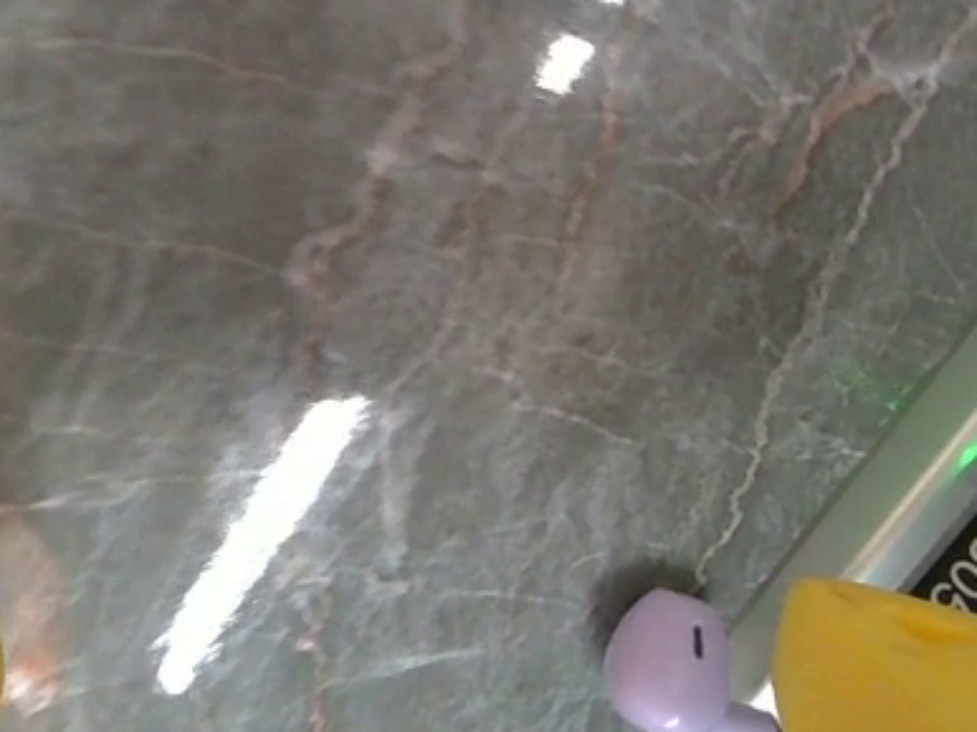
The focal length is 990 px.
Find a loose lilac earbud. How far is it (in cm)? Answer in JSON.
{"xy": [684, 672], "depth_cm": 11.4}
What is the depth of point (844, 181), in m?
0.105
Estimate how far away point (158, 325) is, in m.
0.098
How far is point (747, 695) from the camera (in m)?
0.130
